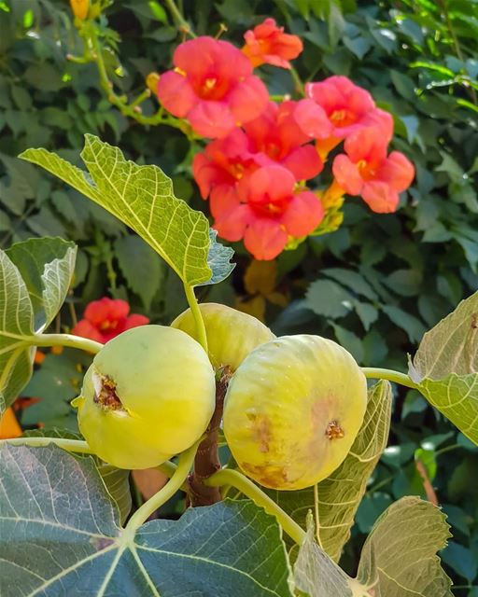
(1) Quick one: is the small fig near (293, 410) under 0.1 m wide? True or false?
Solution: True
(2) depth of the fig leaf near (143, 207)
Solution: About 0.355 m
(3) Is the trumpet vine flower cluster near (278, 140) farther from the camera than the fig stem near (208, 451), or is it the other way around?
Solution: The trumpet vine flower cluster
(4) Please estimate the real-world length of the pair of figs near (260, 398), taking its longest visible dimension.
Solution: About 0.088 m
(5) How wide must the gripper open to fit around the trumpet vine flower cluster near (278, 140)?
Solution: About 0.182 m
